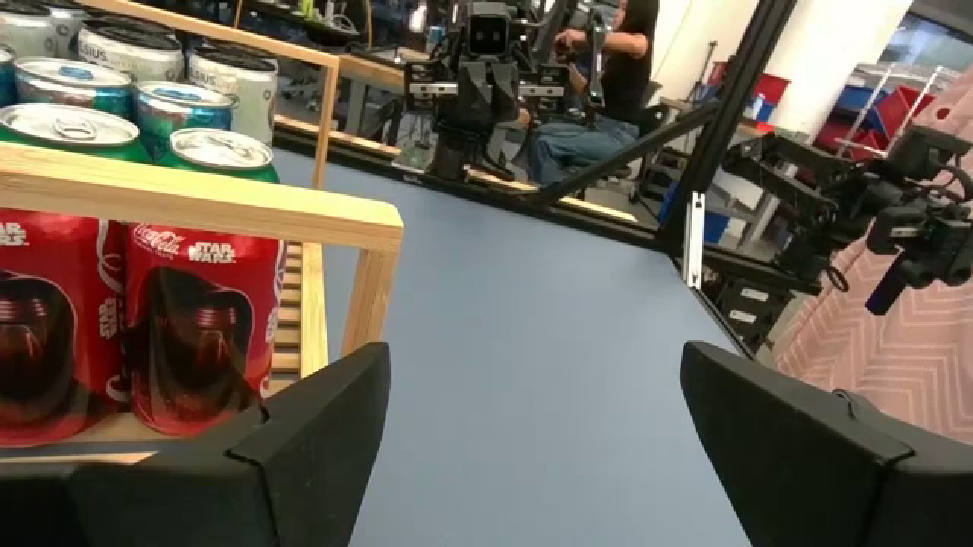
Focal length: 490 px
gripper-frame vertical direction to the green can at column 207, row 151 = up
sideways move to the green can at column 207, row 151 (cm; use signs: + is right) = -17
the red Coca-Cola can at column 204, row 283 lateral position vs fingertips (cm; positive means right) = -13
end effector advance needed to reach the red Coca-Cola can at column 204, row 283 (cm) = 10
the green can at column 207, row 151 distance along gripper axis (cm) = 18
